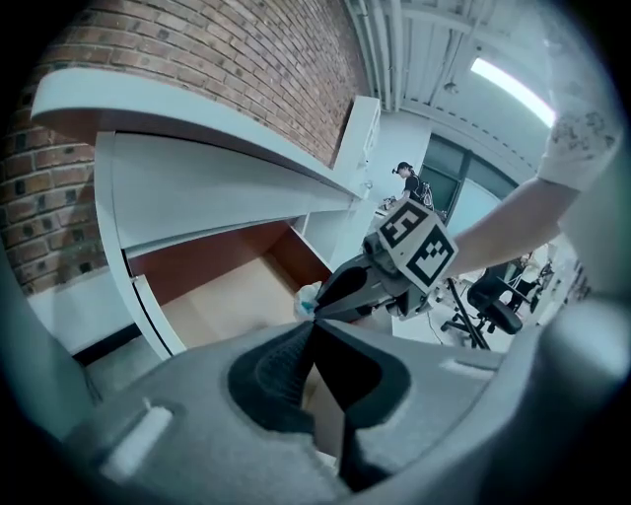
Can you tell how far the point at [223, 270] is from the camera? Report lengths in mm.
~235 mm.
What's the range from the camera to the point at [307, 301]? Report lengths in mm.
~210 mm.
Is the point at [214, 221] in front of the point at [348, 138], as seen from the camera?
Yes.
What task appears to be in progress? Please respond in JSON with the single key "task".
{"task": "handling a small light-coloured item at an open drawer with a gripper"}
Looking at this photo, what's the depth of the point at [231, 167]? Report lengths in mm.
~117 mm.
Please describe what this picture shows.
A fisheye view from a gripper shows its dark fingers in front of a white cabinet with an open drawer, beside another gripper bearing black-and-white markers, in a room with a brick wall and a person in the background.
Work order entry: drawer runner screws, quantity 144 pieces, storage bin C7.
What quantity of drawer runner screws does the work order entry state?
144 pieces
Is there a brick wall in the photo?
Yes, there is a brick wall.
